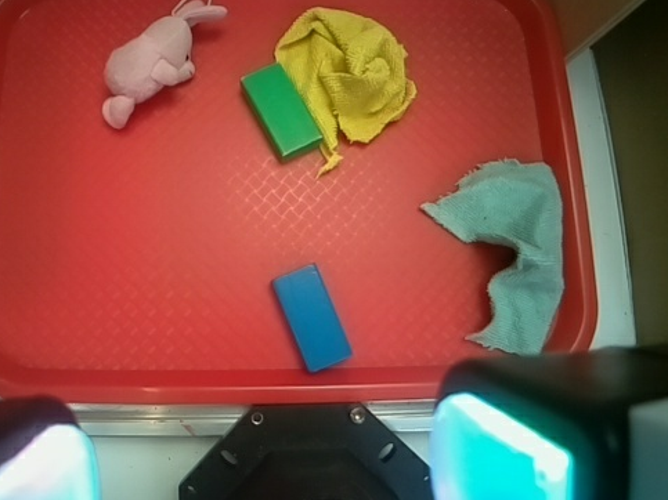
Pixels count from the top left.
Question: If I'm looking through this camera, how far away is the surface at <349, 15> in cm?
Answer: roughly 29.7cm

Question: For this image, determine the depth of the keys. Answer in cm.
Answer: I can't find the keys in this picture.

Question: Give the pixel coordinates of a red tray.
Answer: <126, 322>

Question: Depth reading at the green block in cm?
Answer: roughly 28.5cm

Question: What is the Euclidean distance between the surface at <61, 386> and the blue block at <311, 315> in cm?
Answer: roughly 15.7cm

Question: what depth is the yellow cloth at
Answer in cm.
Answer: roughly 26.6cm

